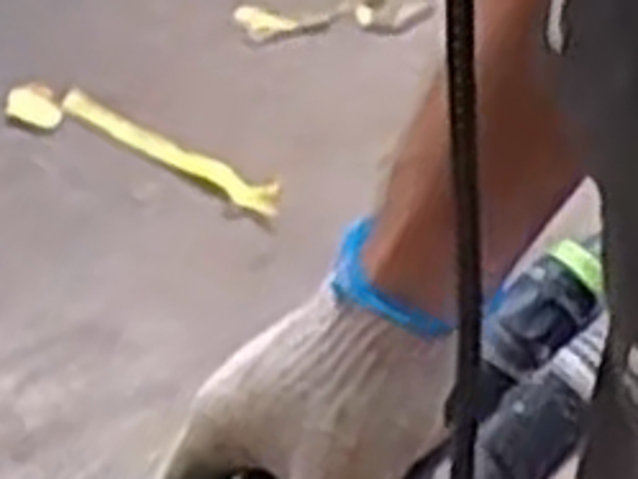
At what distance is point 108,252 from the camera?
56.89 inches

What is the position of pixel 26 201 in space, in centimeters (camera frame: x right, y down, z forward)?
(-24.2, -3.2, 148.0)

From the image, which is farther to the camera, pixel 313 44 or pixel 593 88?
pixel 313 44

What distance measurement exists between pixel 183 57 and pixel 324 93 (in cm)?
13.3

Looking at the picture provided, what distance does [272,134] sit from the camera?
1503mm

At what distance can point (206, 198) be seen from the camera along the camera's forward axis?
4.749 ft

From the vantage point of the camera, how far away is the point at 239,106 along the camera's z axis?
152.5cm

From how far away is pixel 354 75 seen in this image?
5.018 ft

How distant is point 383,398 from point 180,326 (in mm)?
919

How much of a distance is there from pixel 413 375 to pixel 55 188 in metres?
1.01

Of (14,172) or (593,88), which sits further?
(14,172)

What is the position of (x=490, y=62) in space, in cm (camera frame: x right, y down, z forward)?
(5.1, -5.2, 51.8)

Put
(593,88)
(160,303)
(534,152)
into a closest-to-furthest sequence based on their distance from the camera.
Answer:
1. (593,88)
2. (534,152)
3. (160,303)

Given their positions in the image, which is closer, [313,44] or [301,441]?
[301,441]

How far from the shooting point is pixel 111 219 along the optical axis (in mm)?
1482

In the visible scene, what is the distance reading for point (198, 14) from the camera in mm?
1571

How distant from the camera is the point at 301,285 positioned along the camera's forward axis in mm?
1474

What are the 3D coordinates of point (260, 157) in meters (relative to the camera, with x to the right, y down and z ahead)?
(-0.050, -0.069, 1.494)

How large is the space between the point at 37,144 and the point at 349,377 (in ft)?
3.37

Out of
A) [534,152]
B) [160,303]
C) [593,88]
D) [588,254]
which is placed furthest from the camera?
[160,303]

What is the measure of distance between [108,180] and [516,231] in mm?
1006

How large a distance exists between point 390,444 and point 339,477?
18 mm

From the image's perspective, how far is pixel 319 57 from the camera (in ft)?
5.05
